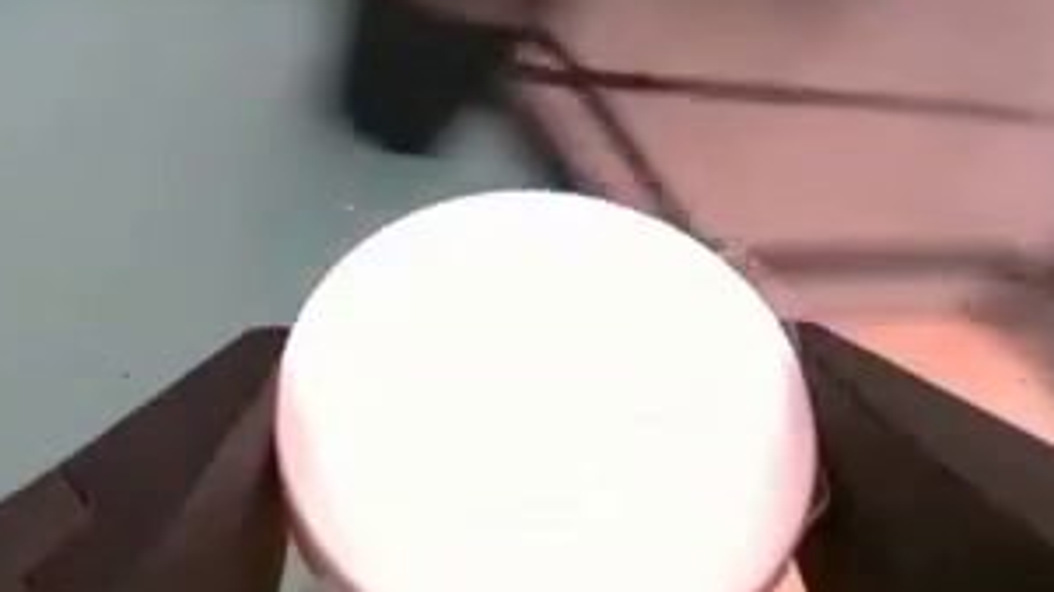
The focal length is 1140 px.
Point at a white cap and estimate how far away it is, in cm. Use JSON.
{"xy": [544, 418], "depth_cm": 9.0}
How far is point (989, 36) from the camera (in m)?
3.384
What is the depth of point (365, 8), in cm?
53.7
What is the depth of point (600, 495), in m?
0.087
